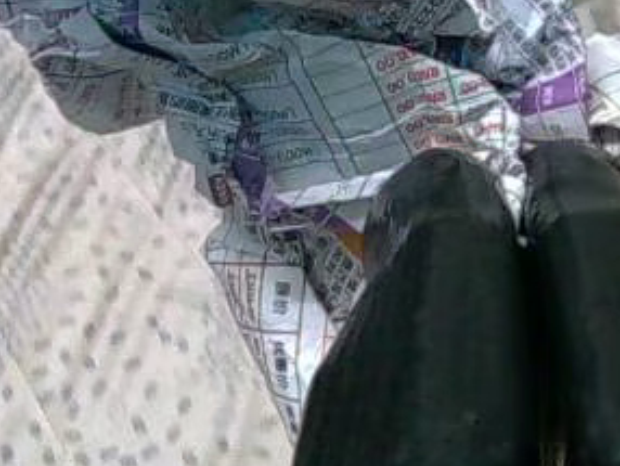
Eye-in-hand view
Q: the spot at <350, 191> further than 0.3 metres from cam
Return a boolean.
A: False
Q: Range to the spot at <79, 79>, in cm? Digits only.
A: 12.1
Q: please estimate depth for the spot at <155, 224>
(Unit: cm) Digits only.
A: 51.9
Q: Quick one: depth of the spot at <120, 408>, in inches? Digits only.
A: 17.9
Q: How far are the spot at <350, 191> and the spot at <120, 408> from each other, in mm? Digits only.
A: 361
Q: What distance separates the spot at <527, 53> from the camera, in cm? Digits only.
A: 11.8
